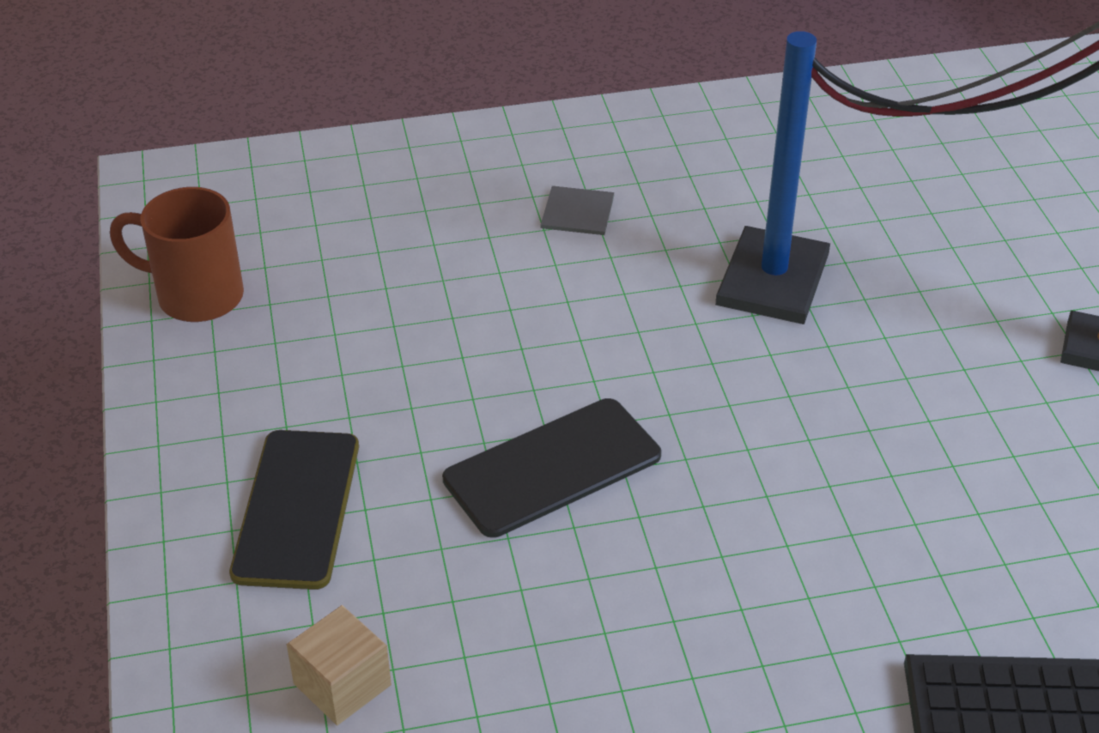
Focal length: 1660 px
> Can you tell how far the block at column 339, row 664 is from the camera?
A. 0.48 m
B. 1.04 m
B
> What's the distance to the point at column 361, row 597 from the camera position?
A. 1.13 m
B. 2.80 m
C. 1.78 m
D. 0.72 m
A
> Is it more than 0.91 m from the camera to the mug at column 187, row 264?
A. Yes
B. No
A
> Estimate how far from the lens the phone at column 550, row 467 is.
A. 1.21 m
B. 0.62 m
A
> How far do you reckon the point at column 558, row 472 is from the tile at column 577, row 210?
A. 0.31 m
B. 1.13 m
C. 0.60 m
D. 0.16 m
A
